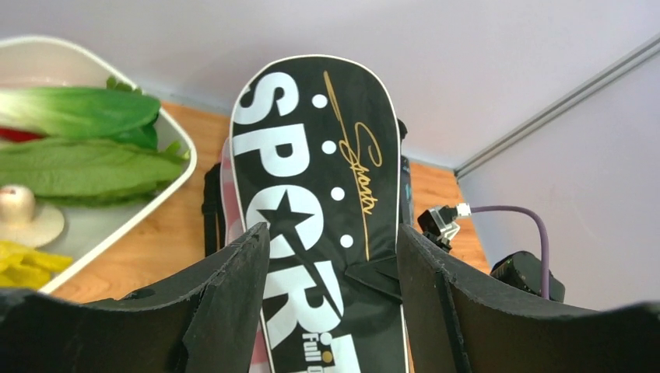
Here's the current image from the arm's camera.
What is the depth value of the point at (416, 338)?
(A) 23.1 cm (B) 47.9 cm (C) 99.3 cm (D) 11.1 cm
Answer:
D
is the point at (479, 47) nearer to camera compared to the point at (106, 158)
(A) No (B) Yes
Answer:
A
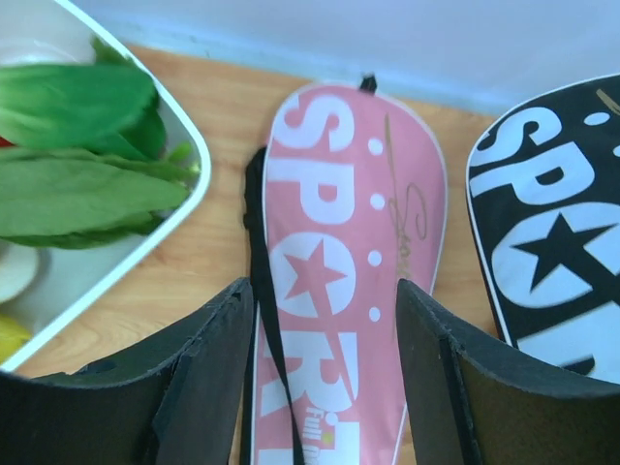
What is the depth value of the point at (190, 410)?
(A) 4.9 cm (B) 3.0 cm (C) 8.1 cm (D) 13.5 cm
Answer:
C
is the point at (76, 192) nearer to camera compared to the point at (237, 216)
(A) Yes (B) No
Answer:
A
